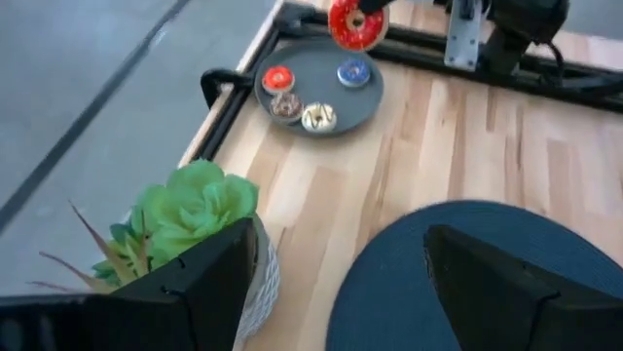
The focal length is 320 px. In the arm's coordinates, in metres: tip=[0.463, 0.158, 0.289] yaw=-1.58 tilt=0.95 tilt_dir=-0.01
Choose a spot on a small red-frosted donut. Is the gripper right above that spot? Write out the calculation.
Small red-frosted donut: at (357, 29)
Going straight down, the gripper lands at: (325, 340)
Offset right in the picture: about 0.025 m
Offset up in the picture: about 0.199 m
Picture right, in the arm's axes = (cos(yaw), sin(yaw)) = (cos(-1.58), sin(-1.58)) = (-0.009, -1.000)
Picture up, in the arm's axes = (-sin(yaw), cos(yaw)) = (1.000, -0.009)
Move = offset right * picture right + offset up * picture up = 0.025 * (-0.009, -1.000) + 0.199 * (1.000, -0.009) = (0.199, -0.027) m
New position = tip + move = (0.463, 0.158) + (0.199, -0.027) = (0.662, 0.131) m
Distance to move = sqrt(0.199^2 + (-0.027)^2) = 0.201 m
Lined up (within 0.02 m)? 0.201 >= 0.02, so no
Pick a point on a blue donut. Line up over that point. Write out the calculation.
Blue donut: at (353, 69)
Going straight down, the gripper lands at: (325, 340)
Offset right in the picture: about 0.051 m
Offset up in the picture: about 0.377 m
Picture right, in the arm's axes = (cos(yaw), sin(yaw)) = (cos(-1.58), sin(-1.58)) = (-0.009, -1.000)
Picture up, in the arm's axes = (-sin(yaw), cos(yaw)) = (1.000, -0.009)
Move = offset right * picture right + offset up * picture up = 0.051 * (-0.009, -1.000) + 0.377 * (1.000, -0.009) = (0.377, -0.054) m
New position = tip + move = (0.463, 0.158) + (0.377, -0.054) = (0.840, 0.104) m
Distance to move = sqrt(0.377^2 + (-0.054)^2) = 0.381 m
Lined up already (within 0.02 m)? 0.381 >= 0.02, so no
